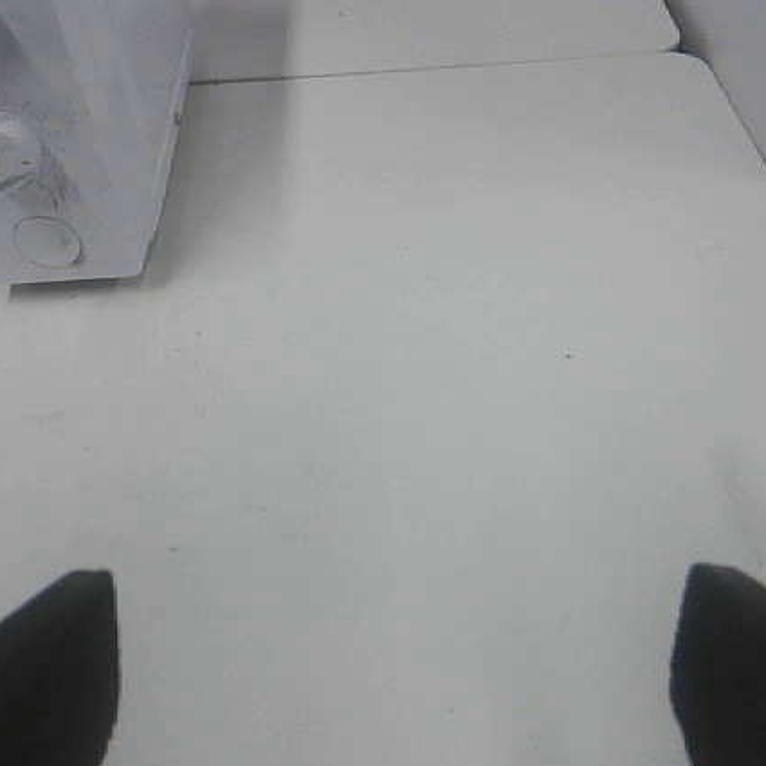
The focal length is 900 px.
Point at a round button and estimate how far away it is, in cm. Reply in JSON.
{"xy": [45, 238], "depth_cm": 50.3}
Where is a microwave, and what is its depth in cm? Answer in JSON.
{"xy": [2, 130], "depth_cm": 43.7}
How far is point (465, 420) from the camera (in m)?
0.47
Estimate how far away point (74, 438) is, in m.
0.47
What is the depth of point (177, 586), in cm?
40.9
